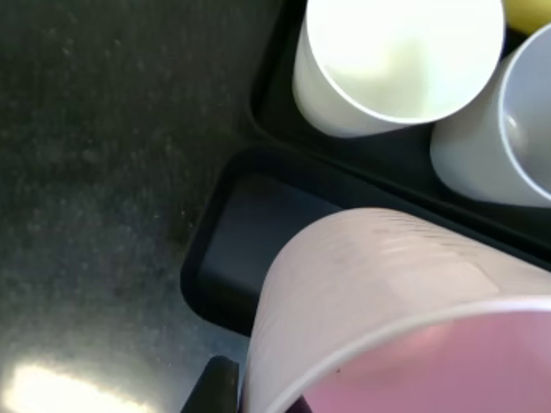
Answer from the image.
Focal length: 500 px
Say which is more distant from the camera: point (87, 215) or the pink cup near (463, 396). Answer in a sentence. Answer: Between point (87, 215) and the pink cup near (463, 396), the one lying at greater depth is point (87, 215).
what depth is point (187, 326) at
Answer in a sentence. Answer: The range from the camera to point (187, 326) is 26.0 cm.
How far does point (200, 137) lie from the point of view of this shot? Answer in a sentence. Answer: Looking through the camera, point (200, 137) is about 27.2 cm away.
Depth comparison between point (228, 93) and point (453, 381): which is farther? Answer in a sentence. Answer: Given point (228, 93) and point (453, 381), the farther one from the lens is point (228, 93).
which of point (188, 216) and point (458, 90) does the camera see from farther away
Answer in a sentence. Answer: Out of point (188, 216) and point (458, 90), the one further from the camera is point (188, 216).
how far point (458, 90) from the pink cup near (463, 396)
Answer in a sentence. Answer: The segment joining point (458, 90) and the pink cup near (463, 396) has a length of 12.0 cm.
